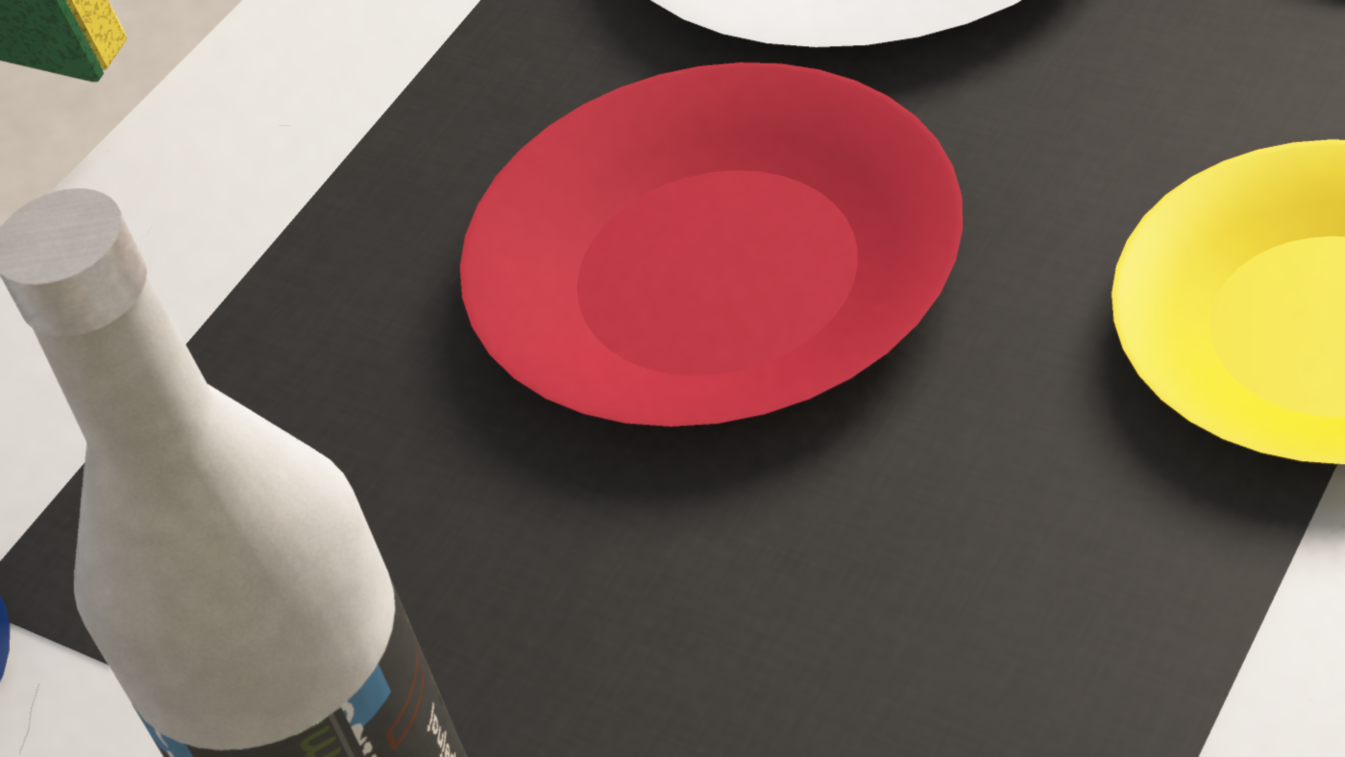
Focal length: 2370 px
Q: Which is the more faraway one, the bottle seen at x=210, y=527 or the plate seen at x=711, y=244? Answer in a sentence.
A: Of the bottle seen at x=210, y=527 and the plate seen at x=711, y=244, the one farther from the camera is the plate.
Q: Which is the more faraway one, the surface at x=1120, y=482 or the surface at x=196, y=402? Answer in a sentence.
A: Of the surface at x=1120, y=482 and the surface at x=196, y=402, the one farther from the camera is the surface at x=1120, y=482.
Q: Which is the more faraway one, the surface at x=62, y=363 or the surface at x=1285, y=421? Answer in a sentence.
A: Of the surface at x=62, y=363 and the surface at x=1285, y=421, the one farther from the camera is the surface at x=1285, y=421.
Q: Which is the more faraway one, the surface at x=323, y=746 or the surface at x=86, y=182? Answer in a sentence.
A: Of the surface at x=323, y=746 and the surface at x=86, y=182, the one farther from the camera is the surface at x=86, y=182.
